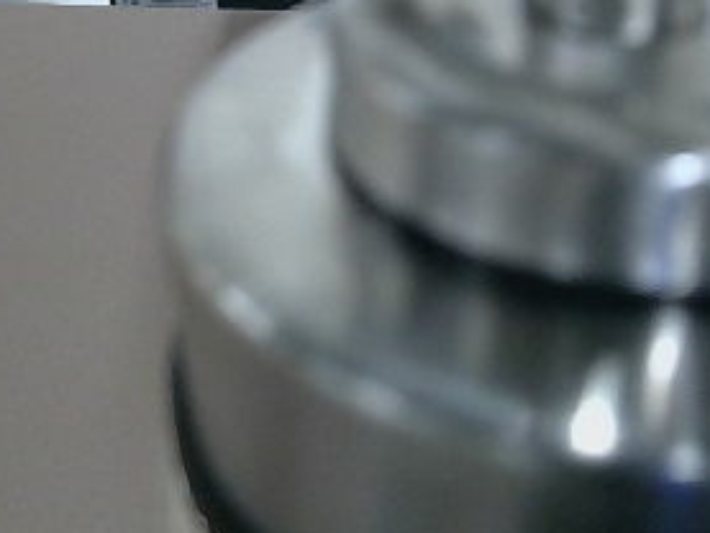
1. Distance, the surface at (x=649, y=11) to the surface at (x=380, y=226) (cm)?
I'd say 8.2 centimetres.
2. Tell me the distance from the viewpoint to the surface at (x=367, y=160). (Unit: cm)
About 29.8 centimetres.
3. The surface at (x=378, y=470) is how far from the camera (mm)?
Approximately 245 millimetres.
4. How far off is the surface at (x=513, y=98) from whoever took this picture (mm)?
278 millimetres.
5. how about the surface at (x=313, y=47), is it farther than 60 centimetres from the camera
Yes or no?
no
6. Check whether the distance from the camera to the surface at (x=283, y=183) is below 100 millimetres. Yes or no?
no
